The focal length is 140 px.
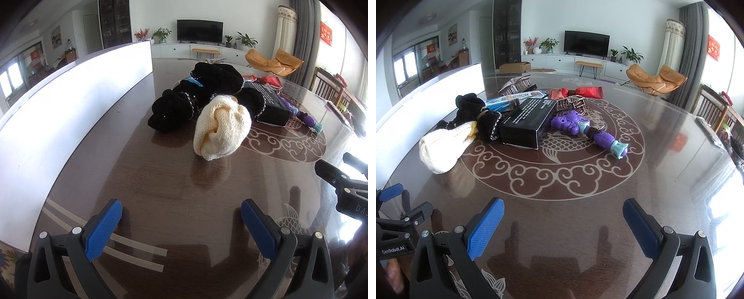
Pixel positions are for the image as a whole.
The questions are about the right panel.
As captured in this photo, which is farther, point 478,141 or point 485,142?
point 478,141

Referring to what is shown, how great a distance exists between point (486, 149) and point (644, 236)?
21.3 centimetres

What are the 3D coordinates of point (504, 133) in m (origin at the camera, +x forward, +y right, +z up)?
(0.179, -0.080, 0.032)

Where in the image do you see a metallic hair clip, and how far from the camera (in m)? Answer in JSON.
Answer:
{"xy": [572, 103], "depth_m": 0.249}

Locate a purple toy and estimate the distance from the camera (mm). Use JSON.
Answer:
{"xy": [583, 129], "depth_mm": 207}

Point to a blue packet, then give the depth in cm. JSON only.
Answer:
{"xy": [505, 100], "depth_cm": 25.2}

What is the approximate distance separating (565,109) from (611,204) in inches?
7.94

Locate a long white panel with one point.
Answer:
(433,97)

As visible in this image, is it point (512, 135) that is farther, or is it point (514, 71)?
point (514, 71)

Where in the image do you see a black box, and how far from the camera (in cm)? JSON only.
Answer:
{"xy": [529, 122], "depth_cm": 17.7}

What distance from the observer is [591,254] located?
0.105 m

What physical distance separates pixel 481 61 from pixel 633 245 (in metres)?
5.097

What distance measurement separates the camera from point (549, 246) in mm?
110

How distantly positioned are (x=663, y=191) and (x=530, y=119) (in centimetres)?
20.7

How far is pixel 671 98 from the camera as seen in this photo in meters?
1.812

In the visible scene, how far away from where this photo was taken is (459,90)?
282mm

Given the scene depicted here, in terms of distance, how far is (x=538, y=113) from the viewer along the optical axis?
0.195 metres

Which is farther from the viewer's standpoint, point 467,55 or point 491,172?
point 467,55

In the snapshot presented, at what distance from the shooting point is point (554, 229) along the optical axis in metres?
0.121

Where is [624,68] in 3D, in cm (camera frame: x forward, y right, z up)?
(207.5, 115.1, 166.5)

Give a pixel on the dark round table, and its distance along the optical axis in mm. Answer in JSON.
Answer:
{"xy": [663, 161], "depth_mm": 192}

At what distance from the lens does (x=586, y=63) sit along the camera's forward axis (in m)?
2.102

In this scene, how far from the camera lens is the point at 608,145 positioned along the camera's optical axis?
18.7cm
